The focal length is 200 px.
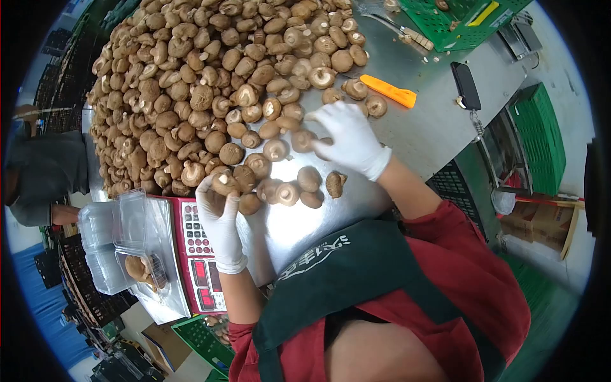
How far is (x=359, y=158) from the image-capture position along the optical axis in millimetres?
278

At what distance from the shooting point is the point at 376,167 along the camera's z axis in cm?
27.5

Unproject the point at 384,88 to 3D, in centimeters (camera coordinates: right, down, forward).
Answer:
(17.2, -20.6, 34.4)

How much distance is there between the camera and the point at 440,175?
73.4 cm

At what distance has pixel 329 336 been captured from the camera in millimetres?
172

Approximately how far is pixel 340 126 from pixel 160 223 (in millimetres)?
389

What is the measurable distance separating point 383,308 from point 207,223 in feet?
0.883

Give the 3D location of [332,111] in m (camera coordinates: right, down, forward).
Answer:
(0.047, -0.118, 0.287)

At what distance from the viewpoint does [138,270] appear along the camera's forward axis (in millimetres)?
276

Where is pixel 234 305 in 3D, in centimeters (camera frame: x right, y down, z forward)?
(-12.2, 21.3, 28.9)

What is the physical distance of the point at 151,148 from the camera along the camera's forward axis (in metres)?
0.320

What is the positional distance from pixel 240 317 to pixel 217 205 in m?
0.211

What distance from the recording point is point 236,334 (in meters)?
0.278

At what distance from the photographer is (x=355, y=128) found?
0.896 feet

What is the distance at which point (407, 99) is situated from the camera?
33.9 cm

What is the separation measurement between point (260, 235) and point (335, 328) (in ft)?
1.134

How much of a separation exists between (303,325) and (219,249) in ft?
0.566
